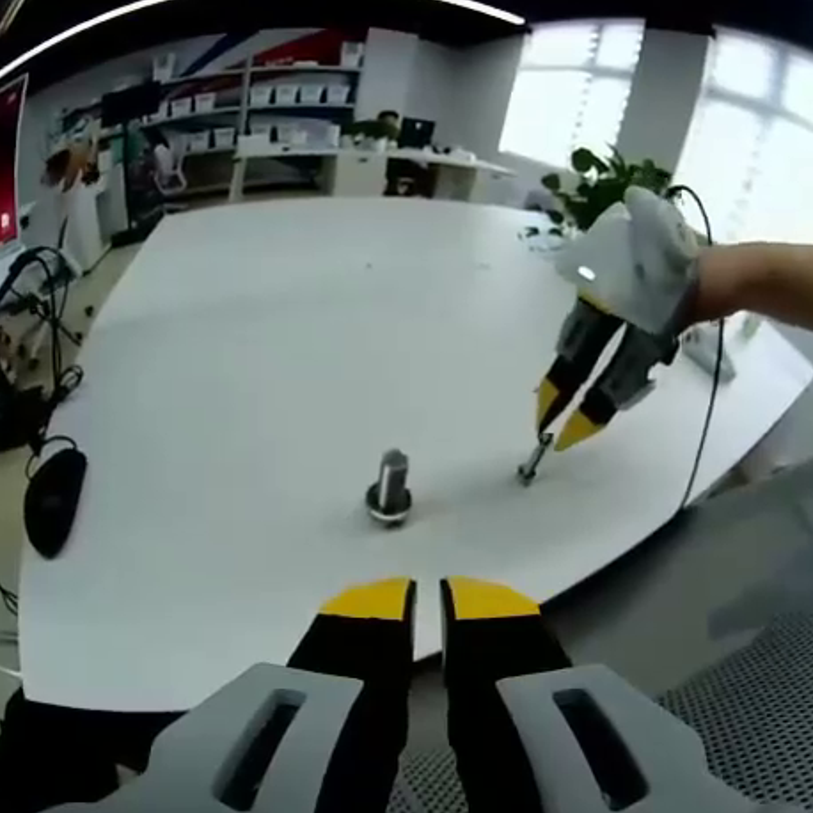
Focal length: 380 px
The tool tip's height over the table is 0.145 m.
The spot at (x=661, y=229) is 0.252 m above the table.
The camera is 0.267 m above the table.
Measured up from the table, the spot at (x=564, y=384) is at 0.103 m.
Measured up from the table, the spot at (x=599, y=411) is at 0.109 m.
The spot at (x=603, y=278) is 0.212 m above the table.
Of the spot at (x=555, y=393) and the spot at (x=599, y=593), the spot at (x=599, y=593) is lower.
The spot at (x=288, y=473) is 0.000 m above the table.
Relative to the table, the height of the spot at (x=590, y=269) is 0.213 m.
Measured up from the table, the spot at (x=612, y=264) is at 0.221 m.
